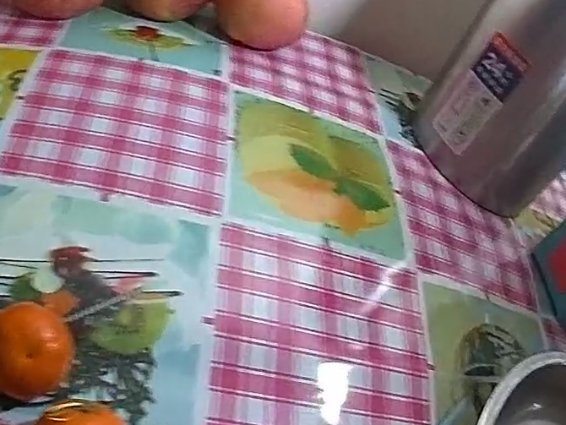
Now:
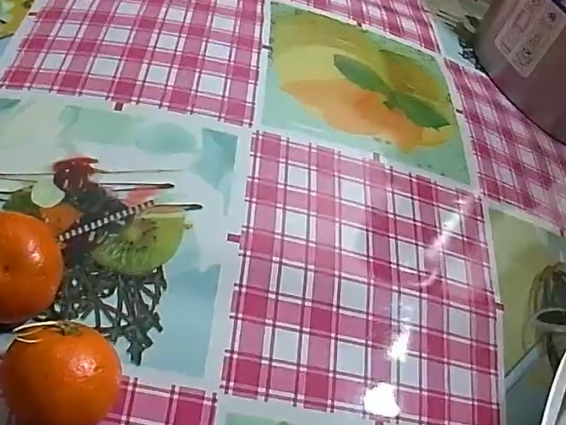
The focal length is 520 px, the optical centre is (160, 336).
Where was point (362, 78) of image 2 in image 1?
[314, 166]
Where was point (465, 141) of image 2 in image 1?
[402, 220]
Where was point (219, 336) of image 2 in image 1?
[200, 406]
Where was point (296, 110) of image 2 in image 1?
[258, 200]
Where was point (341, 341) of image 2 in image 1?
[300, 406]
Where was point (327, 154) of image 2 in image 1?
[285, 241]
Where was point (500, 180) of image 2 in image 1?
[432, 254]
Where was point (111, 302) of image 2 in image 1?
[109, 378]
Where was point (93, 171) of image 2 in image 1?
[86, 259]
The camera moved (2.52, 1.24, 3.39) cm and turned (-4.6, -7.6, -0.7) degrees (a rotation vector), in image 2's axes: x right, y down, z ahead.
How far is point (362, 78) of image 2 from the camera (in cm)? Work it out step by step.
In image 1: (314, 166)
Lens distortion: too large to triangulate
Estimated depth ≈ 23.9 cm
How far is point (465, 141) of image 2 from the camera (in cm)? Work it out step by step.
In image 1: (402, 220)
Lens distortion: too large to triangulate
Estimated depth ≈ 23.2 cm
